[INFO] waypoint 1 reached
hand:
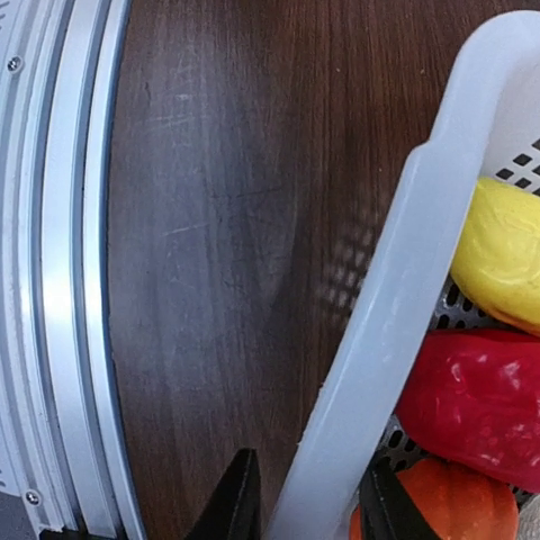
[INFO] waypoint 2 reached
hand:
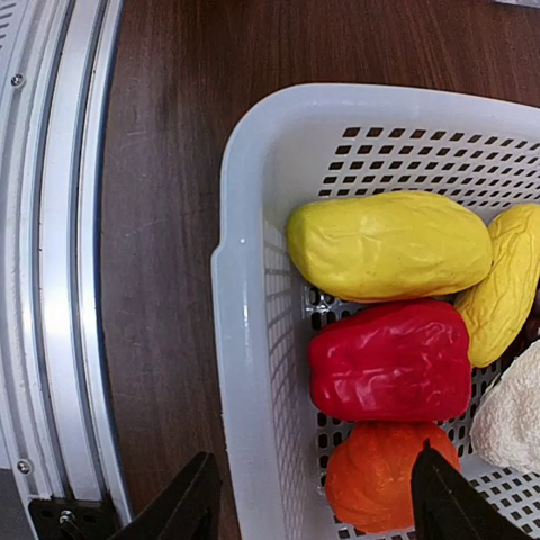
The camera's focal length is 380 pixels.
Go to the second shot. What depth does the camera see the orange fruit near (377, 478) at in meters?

around 0.168 m

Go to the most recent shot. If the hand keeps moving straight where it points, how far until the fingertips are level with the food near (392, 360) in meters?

around 0.081 m

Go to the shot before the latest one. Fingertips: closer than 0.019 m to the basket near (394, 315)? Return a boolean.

false

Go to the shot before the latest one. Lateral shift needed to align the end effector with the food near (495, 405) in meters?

right: 0.067 m

